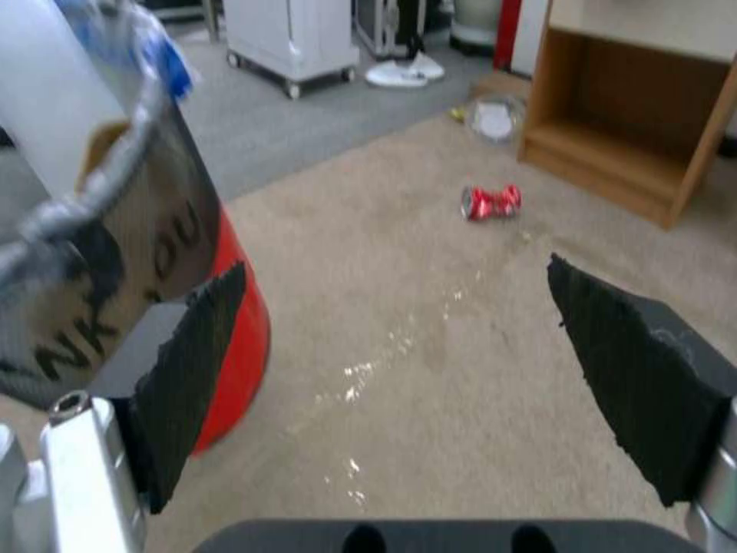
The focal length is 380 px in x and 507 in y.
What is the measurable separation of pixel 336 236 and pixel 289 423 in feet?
1.247

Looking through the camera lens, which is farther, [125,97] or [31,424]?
[31,424]

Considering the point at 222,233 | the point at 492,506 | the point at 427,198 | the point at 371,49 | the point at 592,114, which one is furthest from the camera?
the point at 371,49

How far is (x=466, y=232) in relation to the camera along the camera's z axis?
2.786 ft

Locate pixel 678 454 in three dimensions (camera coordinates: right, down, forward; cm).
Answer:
(6.5, 2.8, 7.9)

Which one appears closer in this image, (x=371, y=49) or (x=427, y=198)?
(x=427, y=198)

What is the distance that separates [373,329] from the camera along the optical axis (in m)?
0.650

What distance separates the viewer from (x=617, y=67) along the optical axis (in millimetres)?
1084

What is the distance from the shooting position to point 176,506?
45.6 centimetres

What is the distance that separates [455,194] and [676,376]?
0.911 m

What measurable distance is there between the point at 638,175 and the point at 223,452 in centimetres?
99.5

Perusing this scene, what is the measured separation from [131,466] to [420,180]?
0.981 metres

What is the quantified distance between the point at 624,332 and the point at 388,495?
42.2cm

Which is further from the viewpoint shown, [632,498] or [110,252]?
[632,498]

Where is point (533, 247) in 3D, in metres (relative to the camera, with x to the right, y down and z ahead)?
(0.357, -0.048, 0.811)

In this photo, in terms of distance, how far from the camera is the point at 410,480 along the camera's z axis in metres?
0.478

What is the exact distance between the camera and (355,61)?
156.5 centimetres

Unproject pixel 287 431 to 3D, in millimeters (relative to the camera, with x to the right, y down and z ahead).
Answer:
(-113, 160, 522)

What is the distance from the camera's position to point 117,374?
0.074 metres

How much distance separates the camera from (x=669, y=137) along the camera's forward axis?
1.029 meters

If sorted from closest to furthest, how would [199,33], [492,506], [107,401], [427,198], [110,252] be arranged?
[107,401], [110,252], [492,506], [427,198], [199,33]

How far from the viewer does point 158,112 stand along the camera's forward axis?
0.728 ft

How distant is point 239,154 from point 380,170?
1.400 feet
